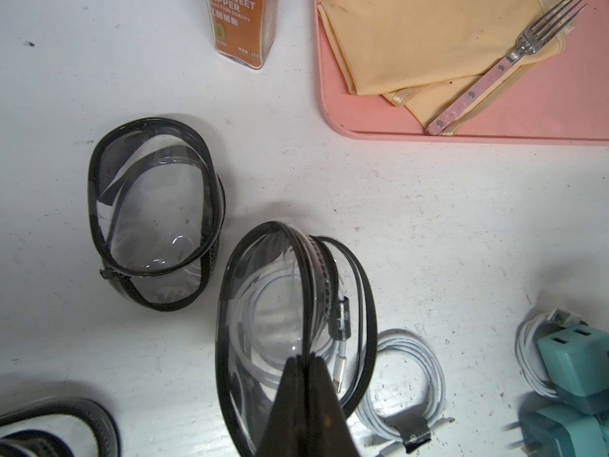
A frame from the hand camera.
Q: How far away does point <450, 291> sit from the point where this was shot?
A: Approx. 219 mm
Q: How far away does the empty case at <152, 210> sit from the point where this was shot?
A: Approx. 189 mm
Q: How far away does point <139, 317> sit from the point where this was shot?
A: Approx. 177 mm
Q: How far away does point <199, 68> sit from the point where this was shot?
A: Approx. 213 mm
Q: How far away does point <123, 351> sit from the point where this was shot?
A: Approx. 172 mm
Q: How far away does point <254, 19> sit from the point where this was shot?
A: Approx. 176 mm
